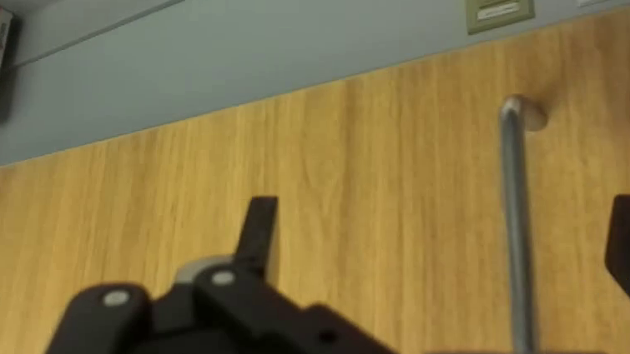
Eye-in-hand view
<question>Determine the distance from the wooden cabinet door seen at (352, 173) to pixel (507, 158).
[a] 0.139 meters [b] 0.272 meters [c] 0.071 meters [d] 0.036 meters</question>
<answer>[c] 0.071 meters</answer>
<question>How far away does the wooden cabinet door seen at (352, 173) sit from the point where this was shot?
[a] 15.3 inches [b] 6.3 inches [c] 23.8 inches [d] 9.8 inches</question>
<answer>[d] 9.8 inches</answer>
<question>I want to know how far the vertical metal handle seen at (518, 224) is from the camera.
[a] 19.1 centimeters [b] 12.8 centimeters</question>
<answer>[a] 19.1 centimeters</answer>
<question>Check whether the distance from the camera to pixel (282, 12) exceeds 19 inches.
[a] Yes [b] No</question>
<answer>[a] Yes</answer>
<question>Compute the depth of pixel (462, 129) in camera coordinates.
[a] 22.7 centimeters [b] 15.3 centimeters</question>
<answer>[a] 22.7 centimeters</answer>
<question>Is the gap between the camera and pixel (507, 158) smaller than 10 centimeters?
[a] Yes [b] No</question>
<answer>[b] No</answer>
